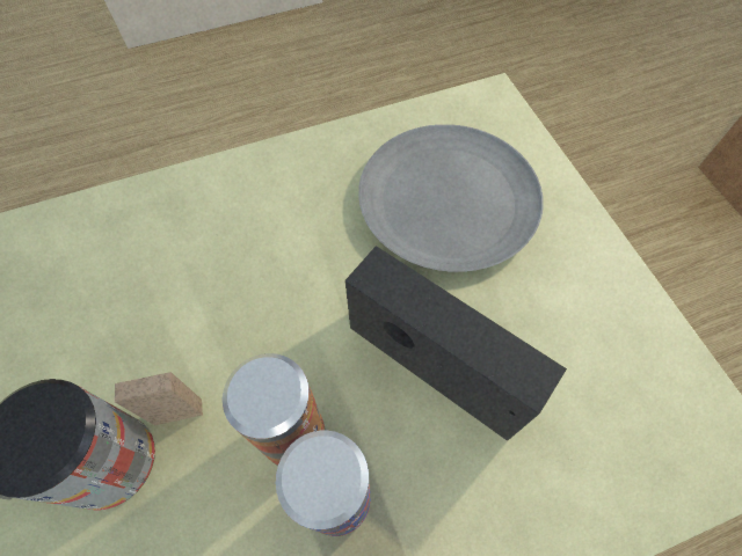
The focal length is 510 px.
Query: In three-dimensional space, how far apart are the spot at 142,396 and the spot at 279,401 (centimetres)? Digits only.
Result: 12.7
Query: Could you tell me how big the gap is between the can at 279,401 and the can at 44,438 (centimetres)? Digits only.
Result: 8.8
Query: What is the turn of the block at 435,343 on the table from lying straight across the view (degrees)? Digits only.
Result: 37
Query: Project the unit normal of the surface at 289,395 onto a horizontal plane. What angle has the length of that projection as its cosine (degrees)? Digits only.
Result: 90
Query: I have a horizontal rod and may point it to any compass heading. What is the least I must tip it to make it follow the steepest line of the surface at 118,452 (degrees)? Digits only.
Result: 90
